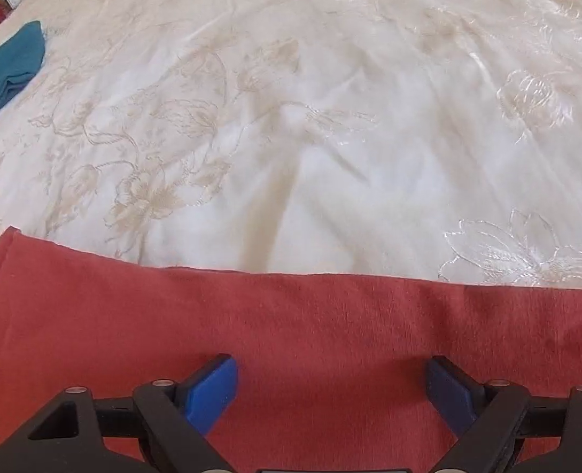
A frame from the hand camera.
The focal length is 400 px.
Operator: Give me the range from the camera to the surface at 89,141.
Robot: 303 mm
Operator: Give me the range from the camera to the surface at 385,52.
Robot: 261 mm
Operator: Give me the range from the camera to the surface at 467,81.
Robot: 229 mm
